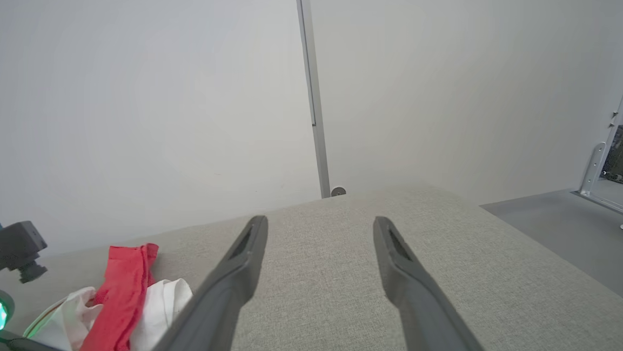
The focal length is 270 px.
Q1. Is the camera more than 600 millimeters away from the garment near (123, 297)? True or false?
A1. false

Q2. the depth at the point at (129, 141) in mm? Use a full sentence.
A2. Looking through the camera, the point at (129, 141) is about 565 millimeters away.

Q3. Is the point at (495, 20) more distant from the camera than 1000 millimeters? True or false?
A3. false

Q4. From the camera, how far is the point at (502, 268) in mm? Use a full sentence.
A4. The point at (502, 268) sits 278 millimeters from the camera.

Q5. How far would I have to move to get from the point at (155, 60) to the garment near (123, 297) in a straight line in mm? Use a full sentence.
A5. The real-world distance between the point at (155, 60) and the garment near (123, 297) is approximately 458 millimeters.

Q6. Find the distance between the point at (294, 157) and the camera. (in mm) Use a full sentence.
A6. The scene depth at the point at (294, 157) is 646 millimeters.

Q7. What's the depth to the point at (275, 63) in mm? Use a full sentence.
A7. Relative to the camera, the point at (275, 63) sits at a depth of 566 millimeters.

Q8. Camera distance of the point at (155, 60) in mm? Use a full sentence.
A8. From the lens, the point at (155, 60) is about 525 millimeters away.

